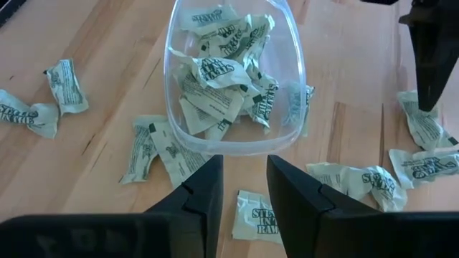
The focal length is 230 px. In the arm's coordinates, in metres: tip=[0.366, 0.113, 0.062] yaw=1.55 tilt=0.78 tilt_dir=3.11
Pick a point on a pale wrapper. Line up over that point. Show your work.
Pale wrapper: at (255, 226)
Where the gripper would land: (240, 192)
Offset right in the picture ≈ 0.010 m
Offset up in the picture ≈ -0.024 m
Picture right, in the arm's axes = (cos(yaw), sin(yaw)) = (cos(1.55), sin(1.55)) = (0.021, 1.000)
Picture up, in the arm's axes = (-sin(yaw), cos(yaw)) = (-1.000, 0.021)
Move = offset right × picture right + offset up × picture up = 0.010 × (0.021, 1.000) + (-0.024) × (-1.000, 0.021) = (0.024, 0.009) m
Target = tip + move = (0.366, 0.113) + (0.024, 0.009) = (0.390, 0.122) m
Distance to move = √(0.024² + 0.009²) = 0.026 m
Lined up before the move (within 0.02 m)? 0.026 ≥ 0.02, so no
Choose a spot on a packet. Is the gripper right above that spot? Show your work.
Packet: at (426, 165)
Where the gripper would land: (240, 192)
Offset right in the picture ≈ 0.152 m
Offset up in the picture ≈ 0.022 m
Picture right, in the arm's axes = (cos(yaw), sin(yaw)) = (cos(1.55), sin(1.55)) = (0.021, 1.000)
Picture up, in the arm's axes = (-sin(yaw), cos(yaw)) = (-1.000, 0.021)
Move = offset right × picture right + offset up × picture up = 0.152 × (0.021, 1.000) + 0.022 × (-1.000, 0.021) = (-0.019, 0.152) m
Target = tip + move = (0.366, 0.113) + (-0.019, 0.152) = (0.347, 0.265) m
Distance to move = √((-0.019)² + 0.152²) = 0.153 m
Lined up (within 0.02 m)? 0.153 ≥ 0.02, so no
